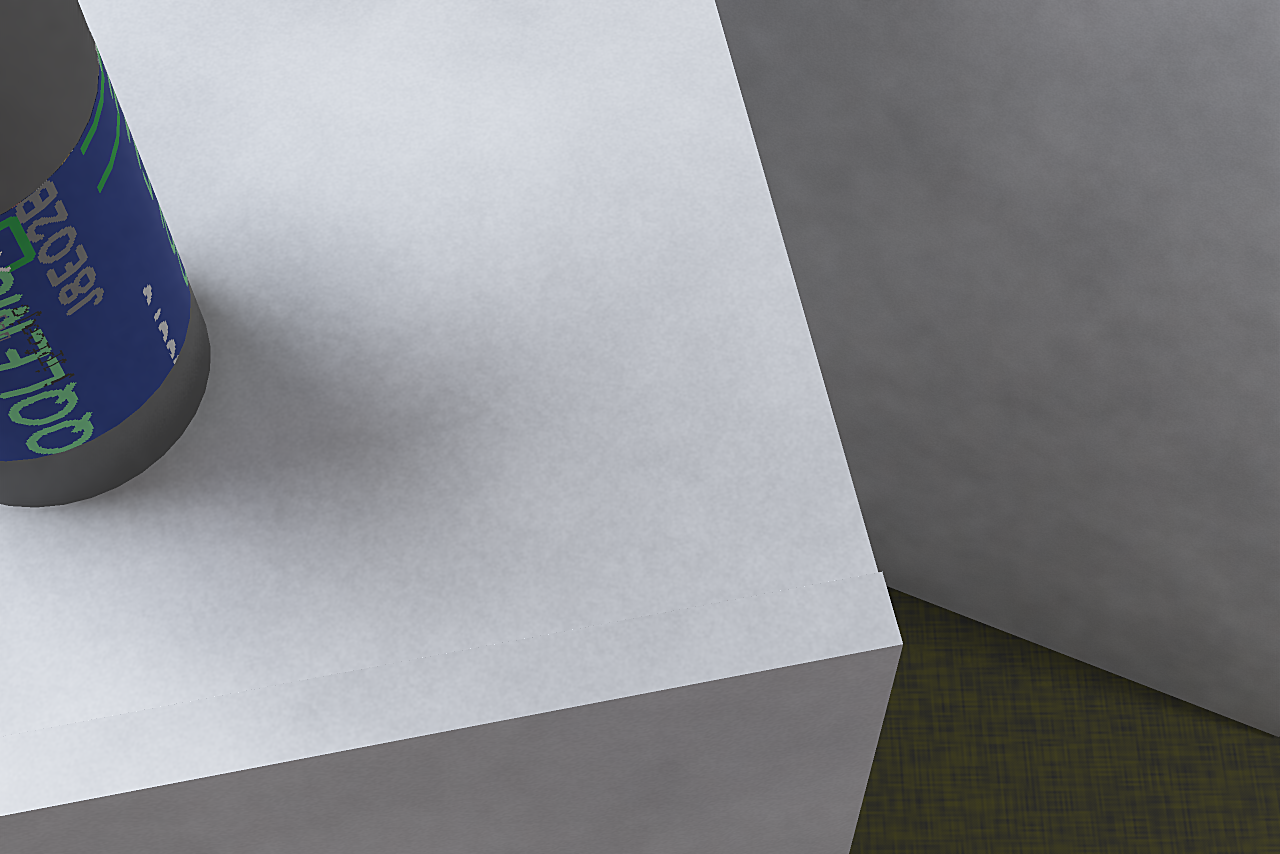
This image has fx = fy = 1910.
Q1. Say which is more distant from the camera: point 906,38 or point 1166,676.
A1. Point 1166,676.

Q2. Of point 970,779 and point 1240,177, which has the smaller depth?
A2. Point 1240,177.

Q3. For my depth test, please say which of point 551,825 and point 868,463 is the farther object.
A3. Point 868,463.

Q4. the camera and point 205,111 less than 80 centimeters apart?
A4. Yes.

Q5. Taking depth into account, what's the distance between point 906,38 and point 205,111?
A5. ~33.5 centimeters.

